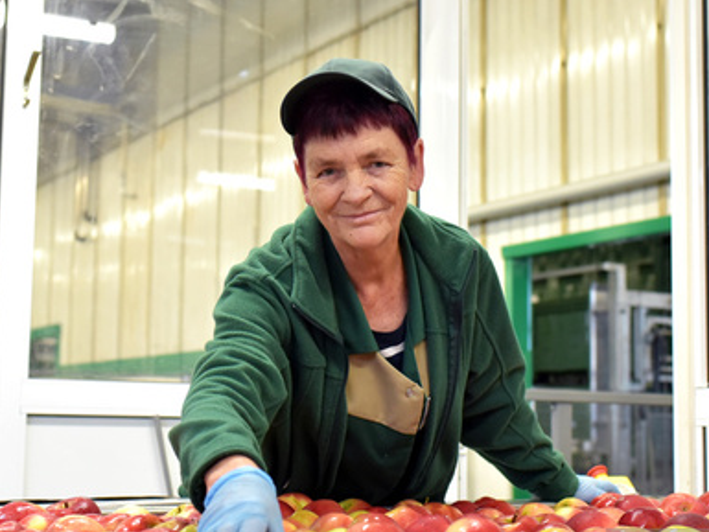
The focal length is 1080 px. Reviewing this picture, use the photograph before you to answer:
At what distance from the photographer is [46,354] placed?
3.48 m

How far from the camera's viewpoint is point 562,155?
6781 mm

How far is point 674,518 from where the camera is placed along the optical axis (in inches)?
58.2

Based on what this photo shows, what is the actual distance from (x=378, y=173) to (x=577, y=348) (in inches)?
235

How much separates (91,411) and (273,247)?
1729 mm

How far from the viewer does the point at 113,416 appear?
139 inches

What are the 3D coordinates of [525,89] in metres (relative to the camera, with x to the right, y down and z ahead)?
(1.10, -1.13, 7.05)

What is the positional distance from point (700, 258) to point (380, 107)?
1.84m

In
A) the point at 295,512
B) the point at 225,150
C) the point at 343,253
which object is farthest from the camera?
the point at 225,150

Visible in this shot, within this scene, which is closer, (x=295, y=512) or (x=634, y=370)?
(x=295, y=512)

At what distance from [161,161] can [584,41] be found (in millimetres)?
3607

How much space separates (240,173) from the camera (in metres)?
4.10

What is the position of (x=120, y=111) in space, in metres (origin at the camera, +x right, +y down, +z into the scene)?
(-0.82, -0.54, 3.78)

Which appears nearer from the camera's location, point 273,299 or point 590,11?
point 273,299

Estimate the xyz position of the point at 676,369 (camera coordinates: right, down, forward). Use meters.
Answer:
(1.01, 0.32, 3.42)

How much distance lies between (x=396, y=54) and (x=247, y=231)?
0.94m

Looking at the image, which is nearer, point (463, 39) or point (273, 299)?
point (273, 299)

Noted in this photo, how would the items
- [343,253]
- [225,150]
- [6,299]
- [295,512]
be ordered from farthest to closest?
[225,150], [6,299], [343,253], [295,512]

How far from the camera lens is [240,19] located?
161 inches

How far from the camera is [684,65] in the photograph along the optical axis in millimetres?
3514

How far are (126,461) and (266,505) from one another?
7.69ft

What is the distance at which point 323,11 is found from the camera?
4238 mm

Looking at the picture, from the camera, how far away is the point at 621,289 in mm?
7466
